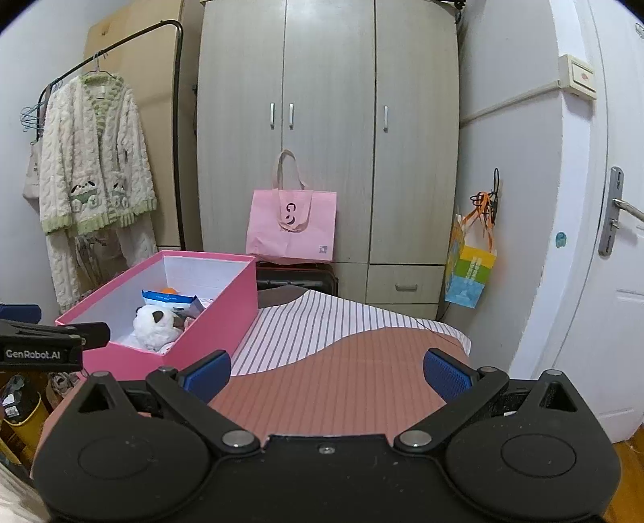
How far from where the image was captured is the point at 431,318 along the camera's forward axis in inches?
53.45

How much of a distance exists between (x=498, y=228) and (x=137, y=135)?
4.633 feet

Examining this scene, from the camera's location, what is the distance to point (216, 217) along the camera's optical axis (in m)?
1.154

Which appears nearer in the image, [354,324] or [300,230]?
[354,324]

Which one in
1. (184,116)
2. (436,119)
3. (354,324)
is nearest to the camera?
(354,324)

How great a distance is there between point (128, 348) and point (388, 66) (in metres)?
1.204

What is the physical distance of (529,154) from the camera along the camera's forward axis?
587 millimetres

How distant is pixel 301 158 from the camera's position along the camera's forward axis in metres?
1.066

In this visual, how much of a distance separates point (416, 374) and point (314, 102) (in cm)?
100.8

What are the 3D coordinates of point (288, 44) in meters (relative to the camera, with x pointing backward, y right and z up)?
(-0.874, -0.140, 0.922)

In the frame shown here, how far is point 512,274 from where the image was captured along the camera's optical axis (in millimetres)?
693

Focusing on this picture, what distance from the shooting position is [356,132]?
1.025 meters

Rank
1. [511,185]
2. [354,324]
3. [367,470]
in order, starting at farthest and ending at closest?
[511,185] > [354,324] > [367,470]

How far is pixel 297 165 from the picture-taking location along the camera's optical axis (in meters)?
1.077

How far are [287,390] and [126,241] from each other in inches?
48.57

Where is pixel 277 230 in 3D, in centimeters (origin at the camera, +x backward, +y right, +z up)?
(-105.3, -17.2, 19.4)

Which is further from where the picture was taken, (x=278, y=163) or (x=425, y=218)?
(x=425, y=218)

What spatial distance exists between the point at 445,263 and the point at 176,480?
133.2 cm

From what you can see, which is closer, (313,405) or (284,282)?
(313,405)

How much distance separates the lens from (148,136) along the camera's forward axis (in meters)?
1.087

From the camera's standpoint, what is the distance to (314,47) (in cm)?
88.0

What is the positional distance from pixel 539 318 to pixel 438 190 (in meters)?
0.697

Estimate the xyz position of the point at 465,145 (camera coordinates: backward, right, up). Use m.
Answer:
(-1.054, 0.582, 0.582)
